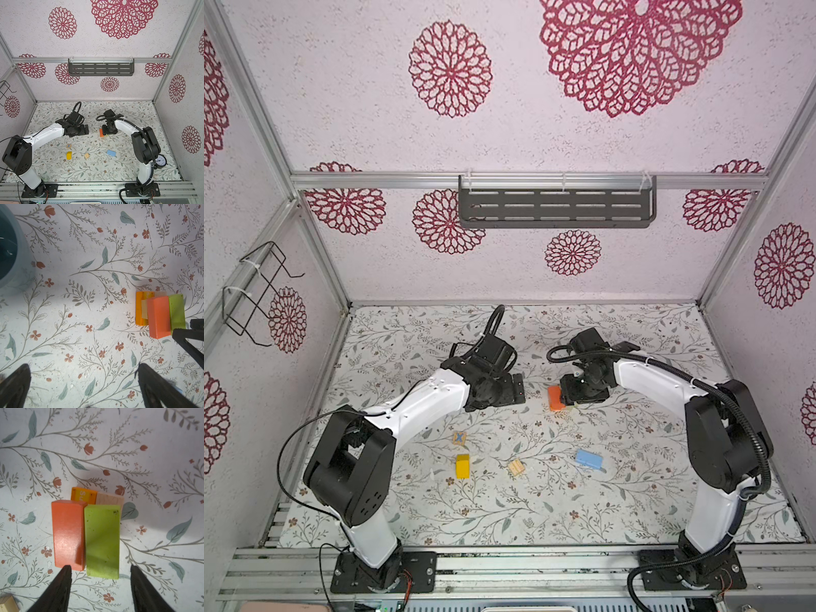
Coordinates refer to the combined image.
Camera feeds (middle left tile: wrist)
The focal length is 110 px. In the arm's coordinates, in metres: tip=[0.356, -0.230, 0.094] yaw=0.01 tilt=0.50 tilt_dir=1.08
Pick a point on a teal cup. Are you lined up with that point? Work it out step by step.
Teal cup: pixel (21, 262)
Going straight down, the gripper lands at: (69, 336)
Gap right in the picture ≈ -0.049 m
Gap up in the picture ≈ 0.084 m
Picture right, in the arm's axes = (cos(yaw), sin(yaw)) = (cos(0.01), sin(0.01)) = (1.000, 0.010)
Picture up, in the arm's axes = (-sin(yaw), cos(yaw)) = (-0.010, 1.000)
Move = gap right × picture right + gap up × picture up = -0.049 × (1.000, 0.010) + 0.084 × (-0.010, 1.000) = (-0.050, 0.084) m
Target = tip + move = (0.356, -0.230) + (-0.050, 0.084) = (0.306, -0.146) m
Length of the move = √((-0.050)² + 0.084²) = 0.098 m
Lined up (within 0.02 m)? 0.098 ≥ 0.02, so no
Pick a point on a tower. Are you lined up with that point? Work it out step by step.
Tower: pixel (160, 315)
Going straight down, the gripper lands at: (69, 336)
Gap right in the picture ≈ 0.134 m
Gap up in the picture ≈ 0.033 m
Picture right, in the arm's axes = (cos(yaw), sin(yaw)) = (cos(0.01), sin(0.01)) = (1.000, 0.010)
Picture up, in the arm's axes = (-sin(yaw), cos(yaw)) = (-0.010, 1.000)
Move = gap right × picture right + gap up × picture up = 0.134 × (1.000, 0.010) + 0.033 × (-0.010, 1.000) = (0.134, 0.034) m
Target = tip + move = (0.356, -0.230) + (0.134, 0.034) = (0.490, -0.196) m
Length of the move = √(0.134² + 0.034²) = 0.138 m
Lined up (within 0.02 m)? 0.138 ≥ 0.02, so no
